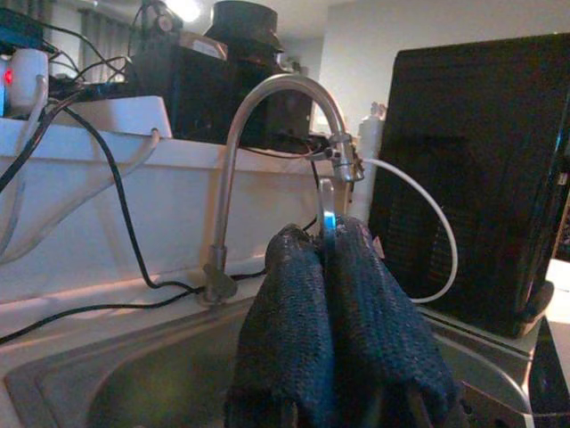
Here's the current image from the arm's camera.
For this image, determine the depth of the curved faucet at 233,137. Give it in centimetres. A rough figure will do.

Around 50 cm

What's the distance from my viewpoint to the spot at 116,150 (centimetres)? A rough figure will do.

Around 41 cm

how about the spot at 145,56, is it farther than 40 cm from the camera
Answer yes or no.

Yes

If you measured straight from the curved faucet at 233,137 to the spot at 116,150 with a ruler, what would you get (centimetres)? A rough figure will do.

Around 15 cm

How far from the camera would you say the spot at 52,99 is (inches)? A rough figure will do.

Around 16 in

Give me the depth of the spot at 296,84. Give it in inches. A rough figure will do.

Around 18 in

